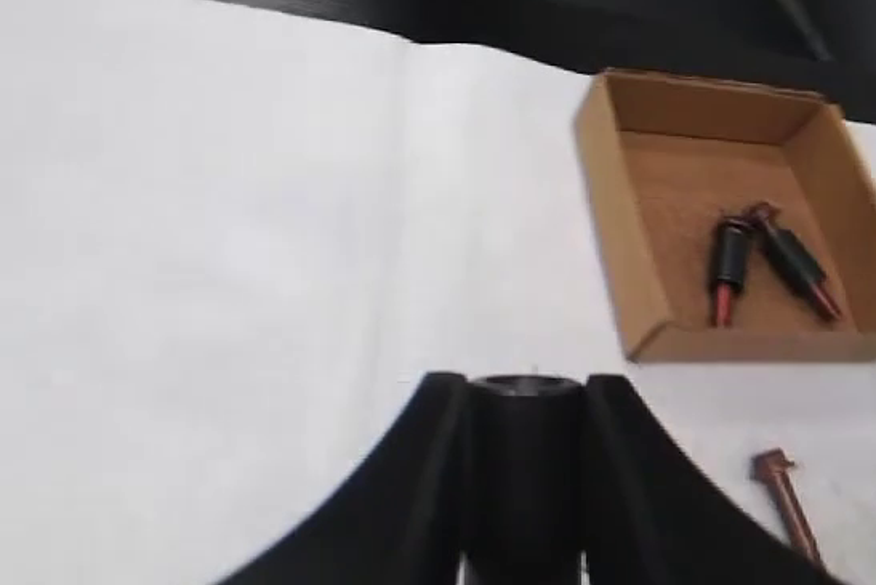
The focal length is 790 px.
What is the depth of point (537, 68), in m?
0.47
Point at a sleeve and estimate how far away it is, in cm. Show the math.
Position in the image: (516, 544)
Opposite edges: (469, 504), (581, 507)
Size in the image = √((581 - 469)² + (507 - 504)²) = 112 px
Actual size ≈ 1.5 cm
Distance from the camera = focal length · actual size / size in the image = 790 · 1.5 / 112 = 10.6 cm
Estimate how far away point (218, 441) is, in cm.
28.7
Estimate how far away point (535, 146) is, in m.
0.43
